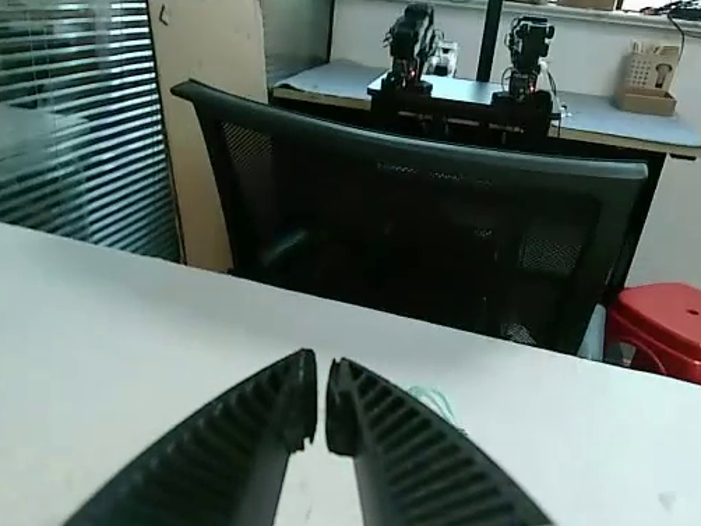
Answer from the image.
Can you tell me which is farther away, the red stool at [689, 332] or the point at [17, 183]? Of the red stool at [689, 332] and the point at [17, 183], the more distant from the viewpoint is the red stool at [689, 332].
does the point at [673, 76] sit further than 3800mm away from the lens nope
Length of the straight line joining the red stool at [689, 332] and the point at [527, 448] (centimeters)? Measured in 3D, the distance from the red stool at [689, 332] to the point at [527, 448] is 125.8cm.
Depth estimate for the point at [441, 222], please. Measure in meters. From the lens, the point at [441, 222] is about 0.634m away.
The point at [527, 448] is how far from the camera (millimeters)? Seen from the camera, the point at [527, 448] lies at a depth of 489mm.
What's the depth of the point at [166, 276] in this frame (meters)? The point at [166, 276] lies at roughly 0.653m from the camera.
